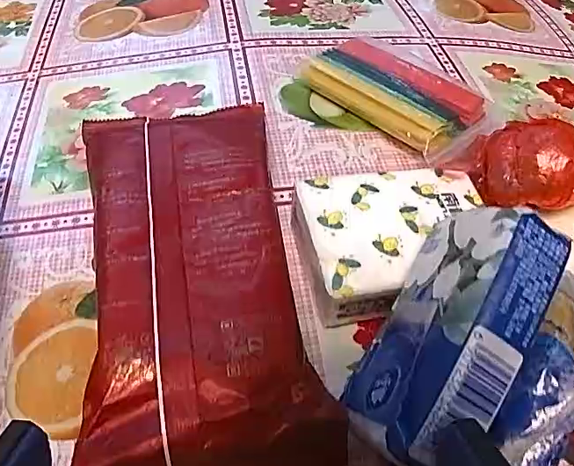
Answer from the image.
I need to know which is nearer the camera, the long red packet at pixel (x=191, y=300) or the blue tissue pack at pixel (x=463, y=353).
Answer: The blue tissue pack, it seems.
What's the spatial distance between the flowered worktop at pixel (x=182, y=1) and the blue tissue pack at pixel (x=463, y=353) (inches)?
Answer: About 12.3 inches, straight-line.
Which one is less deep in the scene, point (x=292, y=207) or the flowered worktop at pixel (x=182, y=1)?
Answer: Point (x=292, y=207), I think.
